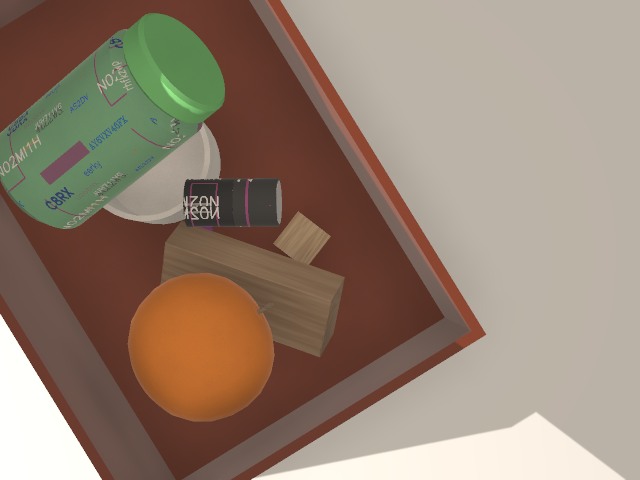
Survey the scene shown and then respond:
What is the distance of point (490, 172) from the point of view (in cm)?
94.5

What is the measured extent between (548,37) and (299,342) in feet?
0.79

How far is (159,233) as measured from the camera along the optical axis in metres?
0.94

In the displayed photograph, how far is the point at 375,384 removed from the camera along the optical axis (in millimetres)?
802

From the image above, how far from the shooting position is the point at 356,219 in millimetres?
942

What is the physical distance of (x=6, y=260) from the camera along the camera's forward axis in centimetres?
83.9

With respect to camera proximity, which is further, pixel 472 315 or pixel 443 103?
pixel 443 103

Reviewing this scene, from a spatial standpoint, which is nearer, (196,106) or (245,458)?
(196,106)

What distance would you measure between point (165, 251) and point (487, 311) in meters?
0.20

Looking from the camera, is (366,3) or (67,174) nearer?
(67,174)

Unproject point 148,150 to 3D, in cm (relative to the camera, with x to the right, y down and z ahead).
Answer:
(-8.5, -4.4, 77.6)

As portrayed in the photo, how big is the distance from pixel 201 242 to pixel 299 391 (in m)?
0.11

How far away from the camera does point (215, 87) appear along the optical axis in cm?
78.3

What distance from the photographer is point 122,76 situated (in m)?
0.76

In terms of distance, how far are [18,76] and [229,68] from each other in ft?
0.42

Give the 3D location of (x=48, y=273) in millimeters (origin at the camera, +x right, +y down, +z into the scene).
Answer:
(-163, 20, 940)

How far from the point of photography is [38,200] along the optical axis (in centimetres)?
79.5
